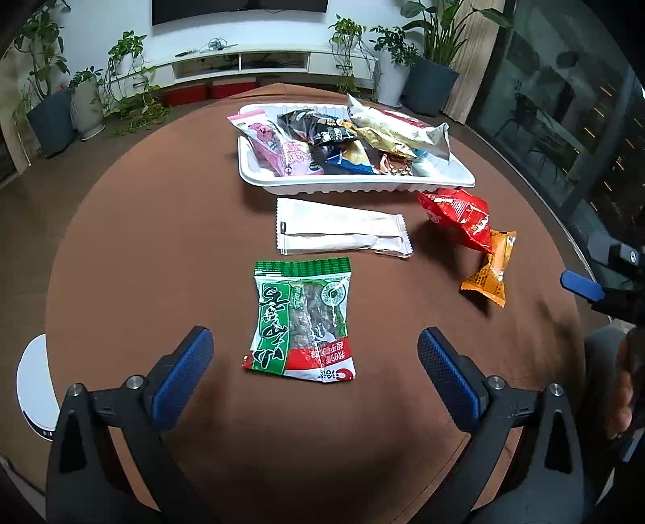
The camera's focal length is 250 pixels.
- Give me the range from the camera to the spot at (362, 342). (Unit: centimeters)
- Roughly 15.7 cm.
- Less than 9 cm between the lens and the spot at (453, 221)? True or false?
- False.
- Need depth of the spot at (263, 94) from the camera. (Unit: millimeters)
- Roughly 390 mm.
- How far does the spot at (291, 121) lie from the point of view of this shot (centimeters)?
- Roughly 29.0 cm.
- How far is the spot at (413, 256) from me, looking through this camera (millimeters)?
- Roughly 210 mm.
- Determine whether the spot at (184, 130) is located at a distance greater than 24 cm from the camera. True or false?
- True.
